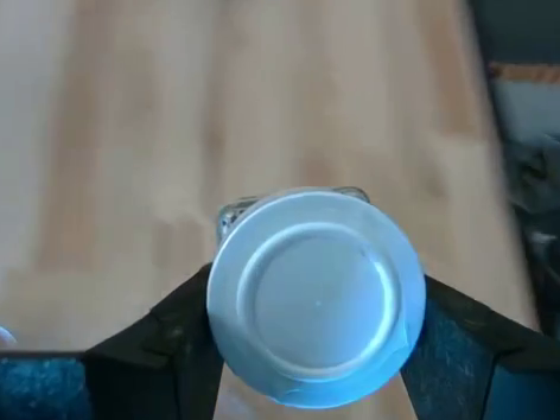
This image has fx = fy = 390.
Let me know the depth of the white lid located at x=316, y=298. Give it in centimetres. ~7.5 cm.
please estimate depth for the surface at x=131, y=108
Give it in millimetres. ~279 mm.
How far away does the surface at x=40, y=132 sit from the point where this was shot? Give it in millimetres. ~262 mm.
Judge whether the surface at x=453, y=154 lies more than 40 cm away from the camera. No.
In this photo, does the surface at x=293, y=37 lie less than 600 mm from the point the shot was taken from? Yes.
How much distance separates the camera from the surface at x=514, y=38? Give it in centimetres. ~36.5 cm.
